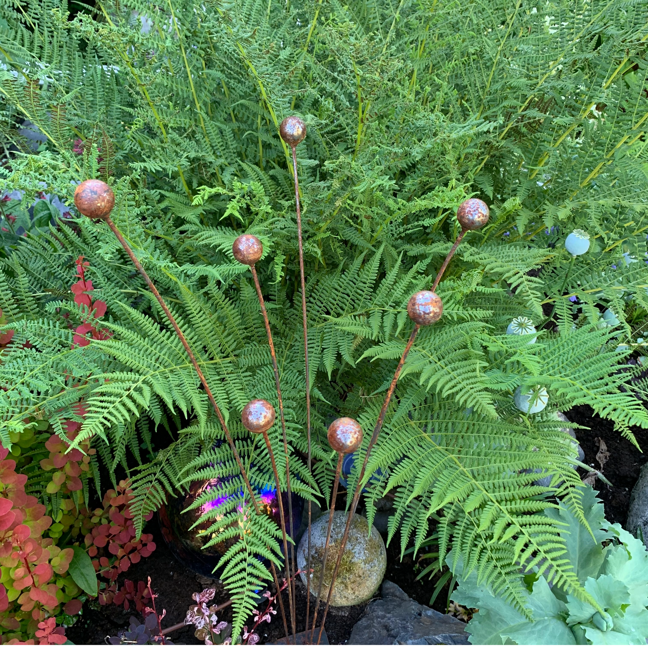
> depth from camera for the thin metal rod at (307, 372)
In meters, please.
1.20
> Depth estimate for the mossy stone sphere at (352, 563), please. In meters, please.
1.51
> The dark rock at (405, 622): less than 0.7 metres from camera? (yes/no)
no
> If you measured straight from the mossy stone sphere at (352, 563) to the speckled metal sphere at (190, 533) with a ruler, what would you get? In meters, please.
0.31
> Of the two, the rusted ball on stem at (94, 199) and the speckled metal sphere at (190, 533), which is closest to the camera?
rusted ball on stem
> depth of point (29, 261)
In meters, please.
1.55
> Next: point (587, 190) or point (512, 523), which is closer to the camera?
point (512, 523)
